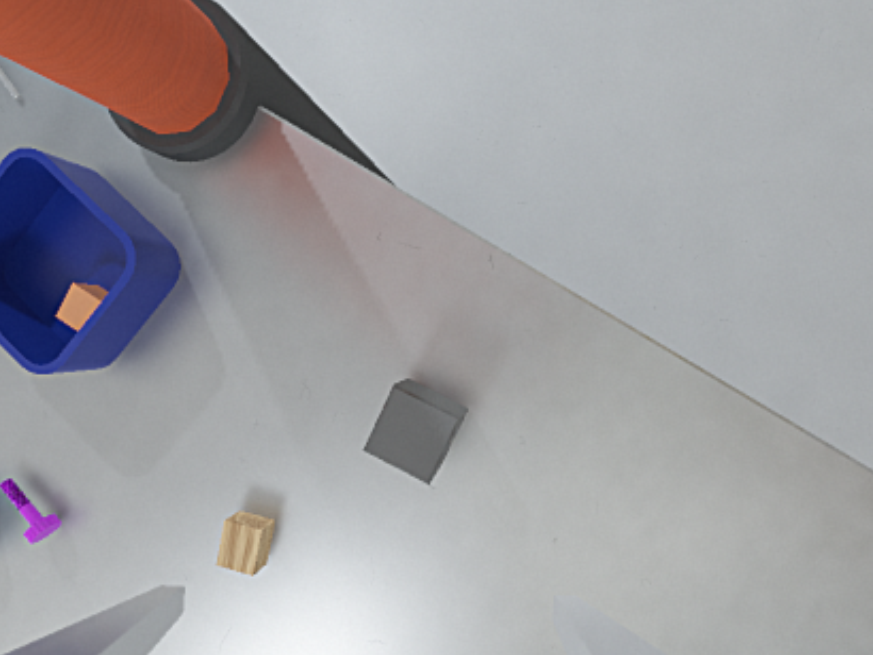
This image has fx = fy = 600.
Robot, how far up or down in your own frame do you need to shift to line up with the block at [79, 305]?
7.8 centimeters up
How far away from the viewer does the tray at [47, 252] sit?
approx. 37.0 centimeters
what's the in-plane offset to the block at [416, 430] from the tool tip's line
0.6 centimeters to the right and 1.2 centimeters up
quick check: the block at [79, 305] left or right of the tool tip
left
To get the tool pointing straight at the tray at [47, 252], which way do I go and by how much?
22.1 centimeters to the left and 11.3 centimeters up
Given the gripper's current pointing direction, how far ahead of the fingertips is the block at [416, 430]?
approx. 18.0 centimeters
